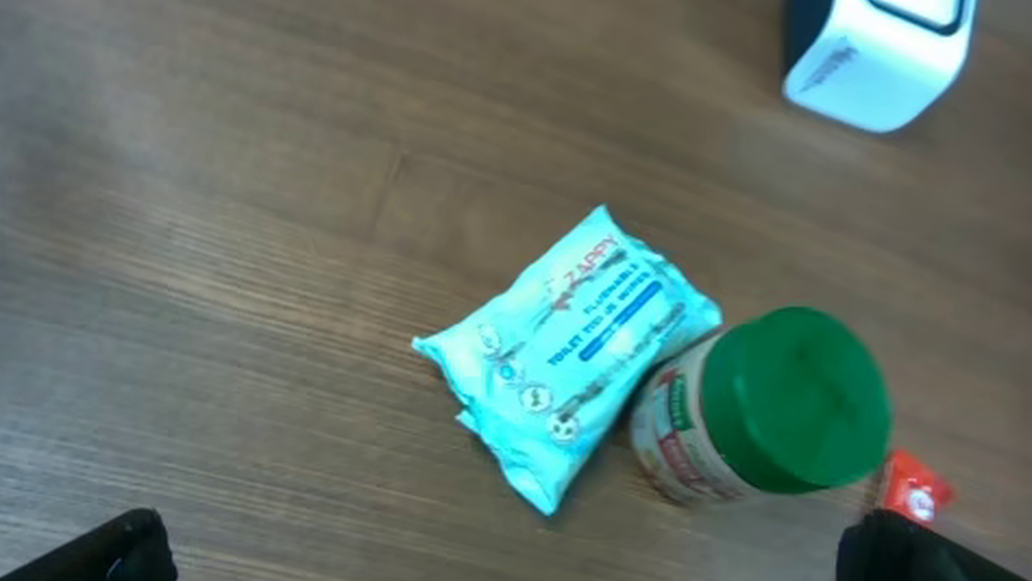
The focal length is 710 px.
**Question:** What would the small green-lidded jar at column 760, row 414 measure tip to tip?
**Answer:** The longest measurement of the small green-lidded jar at column 760, row 414 is around 9.8 cm.

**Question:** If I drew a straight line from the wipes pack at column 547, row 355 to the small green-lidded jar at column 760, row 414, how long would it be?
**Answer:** The wipes pack at column 547, row 355 and the small green-lidded jar at column 760, row 414 are 8.7 cm apart.

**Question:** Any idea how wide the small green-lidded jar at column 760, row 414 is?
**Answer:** Width-wise, the small green-lidded jar at column 760, row 414 comes in at 5.9 cm.

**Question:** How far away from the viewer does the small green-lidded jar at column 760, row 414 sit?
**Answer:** From where the picture was taken, the small green-lidded jar at column 760, row 414 is about 24.1 cm away.

